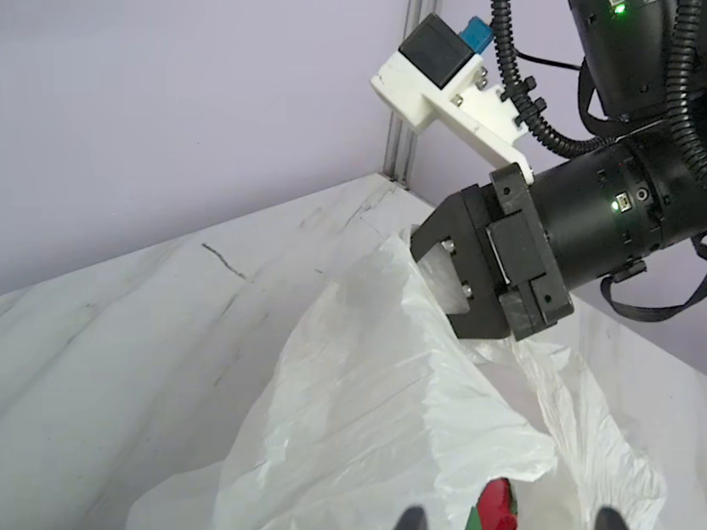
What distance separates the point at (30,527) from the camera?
0.422 m.
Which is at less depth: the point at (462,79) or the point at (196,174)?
The point at (462,79).
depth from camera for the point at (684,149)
0.223 m.
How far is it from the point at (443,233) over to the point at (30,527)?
0.315 m.
